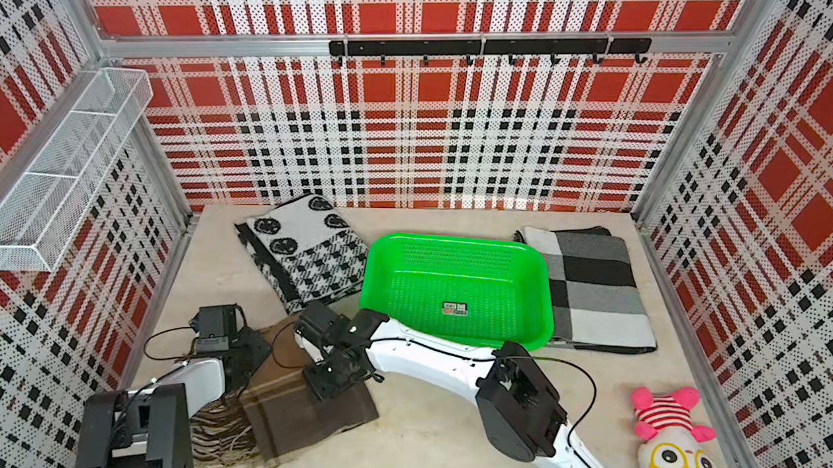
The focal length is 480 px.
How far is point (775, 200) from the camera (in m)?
0.854
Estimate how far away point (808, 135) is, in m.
0.781
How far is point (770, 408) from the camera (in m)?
0.865
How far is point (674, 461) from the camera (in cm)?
77.3
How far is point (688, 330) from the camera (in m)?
1.079
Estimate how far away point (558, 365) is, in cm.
56.9
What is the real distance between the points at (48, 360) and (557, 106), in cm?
108.6
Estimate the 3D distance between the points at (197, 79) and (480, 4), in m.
0.574
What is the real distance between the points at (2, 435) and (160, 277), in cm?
51.8
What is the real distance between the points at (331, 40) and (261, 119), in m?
0.261
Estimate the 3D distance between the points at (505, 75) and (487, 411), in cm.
71.4
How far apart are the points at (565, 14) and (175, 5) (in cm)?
70.7
